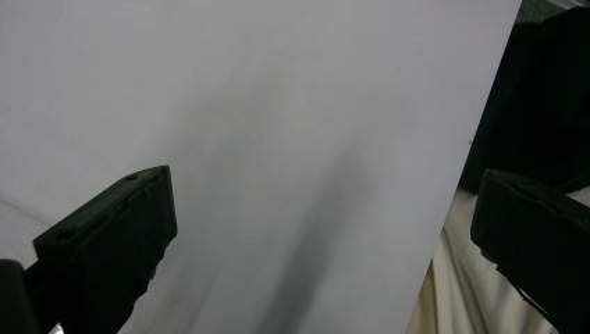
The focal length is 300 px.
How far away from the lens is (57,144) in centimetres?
18.5

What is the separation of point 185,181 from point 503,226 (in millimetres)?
163

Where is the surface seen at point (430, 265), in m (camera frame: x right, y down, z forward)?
(0.085, 0.062, 0.189)

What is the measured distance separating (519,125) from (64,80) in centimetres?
32.4

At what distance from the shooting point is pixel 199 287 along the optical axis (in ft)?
0.57

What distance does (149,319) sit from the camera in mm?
168

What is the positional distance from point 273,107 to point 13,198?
0.538 ft

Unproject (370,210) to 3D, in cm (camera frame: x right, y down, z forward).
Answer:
(4.8, 2.7, 19.0)

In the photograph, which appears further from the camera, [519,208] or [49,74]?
[49,74]

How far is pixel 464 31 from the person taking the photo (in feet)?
0.74

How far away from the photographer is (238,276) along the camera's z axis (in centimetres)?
17.6

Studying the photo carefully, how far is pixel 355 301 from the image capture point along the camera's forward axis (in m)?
0.18

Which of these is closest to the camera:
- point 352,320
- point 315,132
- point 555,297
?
point 555,297

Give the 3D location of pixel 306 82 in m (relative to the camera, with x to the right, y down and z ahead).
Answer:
(0.008, -0.058, 0.206)

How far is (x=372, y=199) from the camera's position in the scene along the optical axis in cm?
19.2

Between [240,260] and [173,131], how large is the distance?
9.1cm

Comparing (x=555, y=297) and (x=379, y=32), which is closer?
(x=555, y=297)

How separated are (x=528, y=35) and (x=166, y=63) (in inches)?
11.29

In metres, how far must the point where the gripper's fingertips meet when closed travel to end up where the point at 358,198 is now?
0.08

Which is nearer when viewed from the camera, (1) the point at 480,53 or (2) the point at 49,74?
(2) the point at 49,74

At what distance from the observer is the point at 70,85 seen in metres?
0.19

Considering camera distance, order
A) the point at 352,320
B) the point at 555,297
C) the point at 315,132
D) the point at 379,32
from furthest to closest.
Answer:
the point at 379,32
the point at 315,132
the point at 352,320
the point at 555,297

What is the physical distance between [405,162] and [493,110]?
0.318 ft

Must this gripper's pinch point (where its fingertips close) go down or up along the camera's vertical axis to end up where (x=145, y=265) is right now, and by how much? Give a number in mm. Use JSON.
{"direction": "down", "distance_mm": 17}

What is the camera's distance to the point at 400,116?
0.21 meters

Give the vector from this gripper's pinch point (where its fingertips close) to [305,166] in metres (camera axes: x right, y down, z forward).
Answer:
(-0.003, -0.008, 0.080)

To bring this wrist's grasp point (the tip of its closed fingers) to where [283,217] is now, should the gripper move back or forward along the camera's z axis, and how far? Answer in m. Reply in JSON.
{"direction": "forward", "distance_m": 0.072}
